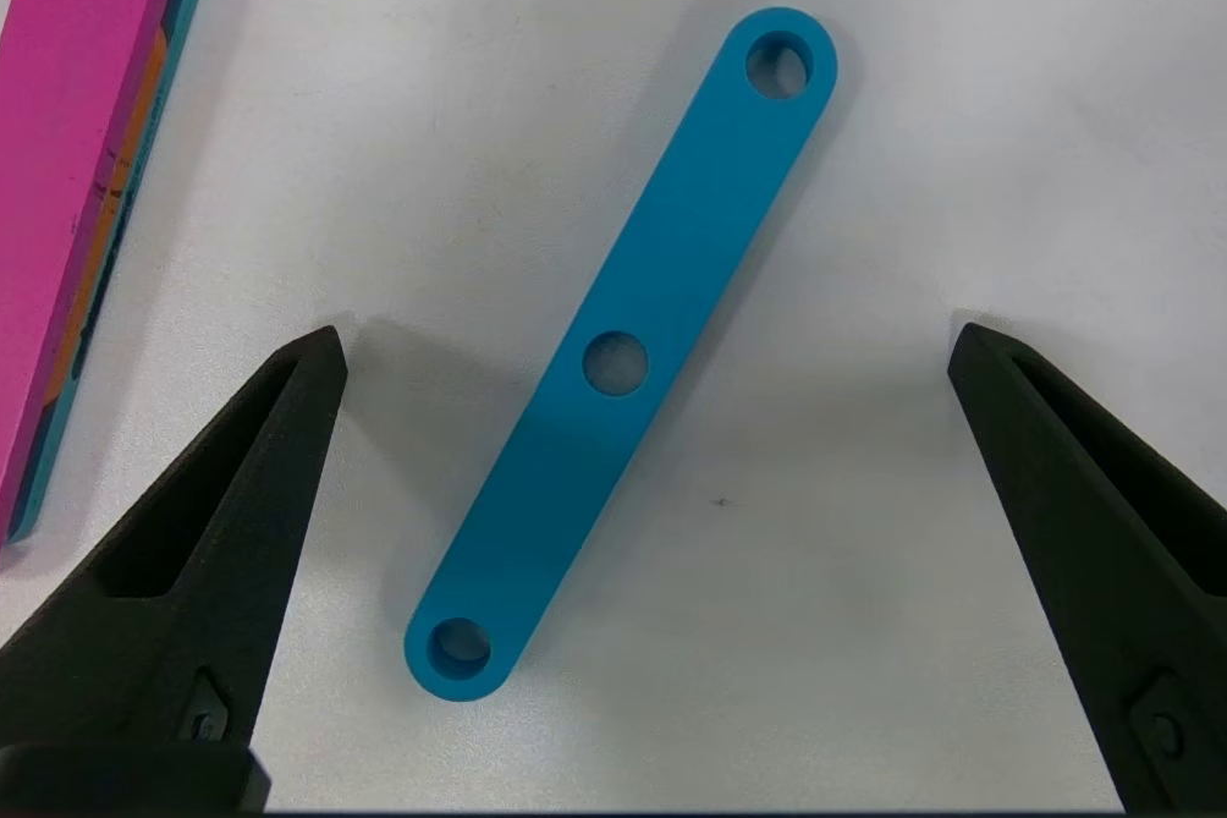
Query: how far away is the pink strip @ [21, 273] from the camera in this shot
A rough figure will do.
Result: 12 centimetres.
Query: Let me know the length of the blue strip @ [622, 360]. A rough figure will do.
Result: 12 centimetres.
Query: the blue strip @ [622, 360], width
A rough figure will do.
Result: 2 centimetres.
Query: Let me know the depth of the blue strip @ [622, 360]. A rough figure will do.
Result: 13 centimetres.
